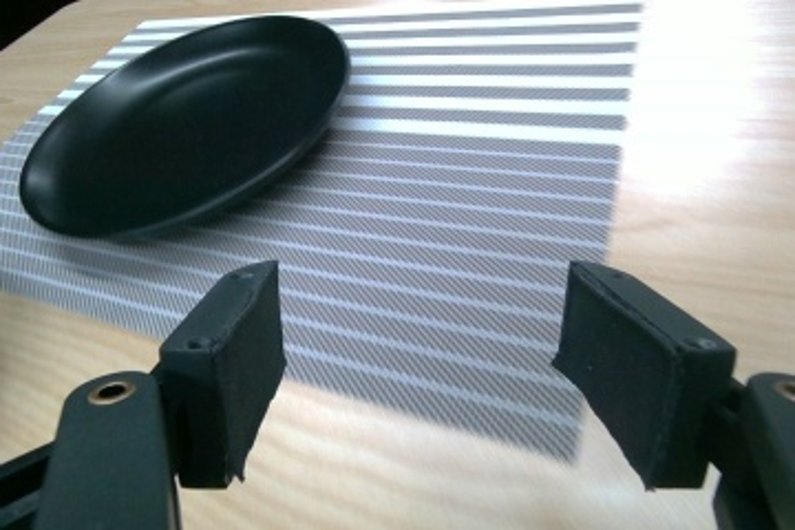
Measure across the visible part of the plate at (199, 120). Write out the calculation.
True size ≈ 20.3 cm
Opposite edges: (28, 211), (346, 52)
Size in pixels = √((346 − 28)² + (211 − 52)²) = 356 px
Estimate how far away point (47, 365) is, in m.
0.230
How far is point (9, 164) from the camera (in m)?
0.361
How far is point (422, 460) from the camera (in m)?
0.164
